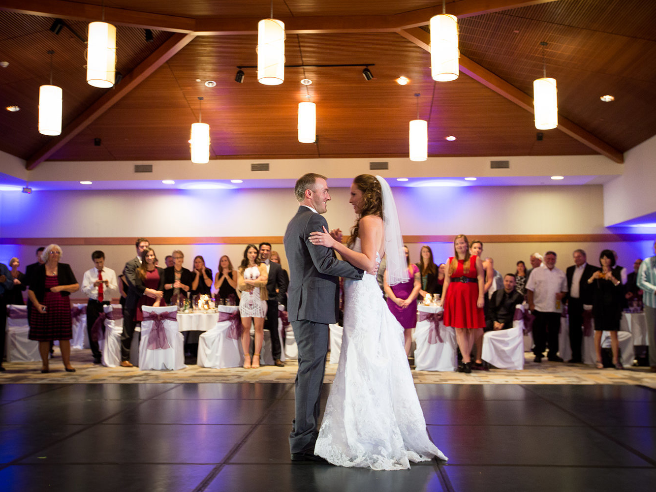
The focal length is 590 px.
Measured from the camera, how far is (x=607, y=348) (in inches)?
290

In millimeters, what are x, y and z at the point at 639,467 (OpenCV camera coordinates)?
(1545, 1097, 2874)

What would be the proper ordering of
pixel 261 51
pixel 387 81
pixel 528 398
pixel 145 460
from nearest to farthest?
pixel 145 460 < pixel 528 398 < pixel 261 51 < pixel 387 81

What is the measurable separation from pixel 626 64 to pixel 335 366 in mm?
5305

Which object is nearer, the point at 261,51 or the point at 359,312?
the point at 359,312

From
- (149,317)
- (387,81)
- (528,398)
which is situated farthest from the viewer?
(387,81)

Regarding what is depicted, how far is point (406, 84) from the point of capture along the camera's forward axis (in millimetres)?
8837

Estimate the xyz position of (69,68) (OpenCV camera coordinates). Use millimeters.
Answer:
(-3655, -2518, 8363)

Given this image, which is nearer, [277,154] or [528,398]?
[528,398]

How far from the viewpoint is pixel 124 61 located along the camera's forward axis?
28.3 feet

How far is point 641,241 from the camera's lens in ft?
37.0

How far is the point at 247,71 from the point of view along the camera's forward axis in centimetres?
870

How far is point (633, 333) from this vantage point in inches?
291

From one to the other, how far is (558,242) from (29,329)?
9.21 meters

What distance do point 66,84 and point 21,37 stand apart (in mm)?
1348

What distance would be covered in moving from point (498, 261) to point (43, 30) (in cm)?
850

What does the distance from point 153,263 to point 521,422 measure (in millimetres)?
5038

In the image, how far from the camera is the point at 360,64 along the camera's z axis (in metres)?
8.43

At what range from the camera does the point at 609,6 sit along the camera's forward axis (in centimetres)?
642

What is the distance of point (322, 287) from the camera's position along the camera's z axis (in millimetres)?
3083

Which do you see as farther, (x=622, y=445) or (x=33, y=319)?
(x=33, y=319)

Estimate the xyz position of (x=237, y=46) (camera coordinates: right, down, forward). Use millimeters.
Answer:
(-1242, -2762, 8112)

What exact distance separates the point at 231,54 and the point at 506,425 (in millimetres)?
6450
